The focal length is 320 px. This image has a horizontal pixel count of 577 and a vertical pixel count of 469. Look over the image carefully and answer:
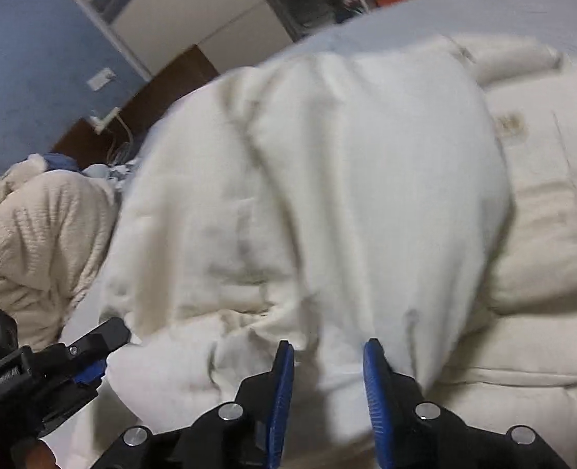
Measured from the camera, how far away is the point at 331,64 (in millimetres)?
169

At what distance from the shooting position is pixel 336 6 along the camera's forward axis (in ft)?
4.61

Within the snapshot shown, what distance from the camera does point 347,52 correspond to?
572 millimetres

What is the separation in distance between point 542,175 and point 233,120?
159 millimetres

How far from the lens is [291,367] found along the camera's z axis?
98 mm

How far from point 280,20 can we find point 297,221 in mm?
1515

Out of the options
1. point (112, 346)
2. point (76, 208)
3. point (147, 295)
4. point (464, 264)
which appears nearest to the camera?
point (464, 264)

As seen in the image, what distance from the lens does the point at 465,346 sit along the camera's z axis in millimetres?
121

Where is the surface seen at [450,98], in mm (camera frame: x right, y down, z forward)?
(73, -67, 127)

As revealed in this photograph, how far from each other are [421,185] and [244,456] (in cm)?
10.7

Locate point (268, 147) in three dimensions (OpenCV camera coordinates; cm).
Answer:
(-1.0, -4.1, 14.8)

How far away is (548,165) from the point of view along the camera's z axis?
120 millimetres

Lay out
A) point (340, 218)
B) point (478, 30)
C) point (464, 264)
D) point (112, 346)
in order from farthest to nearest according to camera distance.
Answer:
point (478, 30)
point (112, 346)
point (340, 218)
point (464, 264)

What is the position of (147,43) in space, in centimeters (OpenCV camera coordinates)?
(-84.0, -111.0, 147.4)

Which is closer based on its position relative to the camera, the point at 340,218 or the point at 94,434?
the point at 340,218

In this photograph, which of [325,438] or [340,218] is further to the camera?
[340,218]

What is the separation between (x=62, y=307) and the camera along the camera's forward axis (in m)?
0.64

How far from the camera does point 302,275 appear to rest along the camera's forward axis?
12.5 cm

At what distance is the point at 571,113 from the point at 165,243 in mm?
246

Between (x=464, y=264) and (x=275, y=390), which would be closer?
(x=275, y=390)

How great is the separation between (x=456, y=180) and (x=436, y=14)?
613mm

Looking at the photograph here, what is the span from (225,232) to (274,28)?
5.006 ft

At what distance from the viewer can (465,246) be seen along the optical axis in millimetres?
103
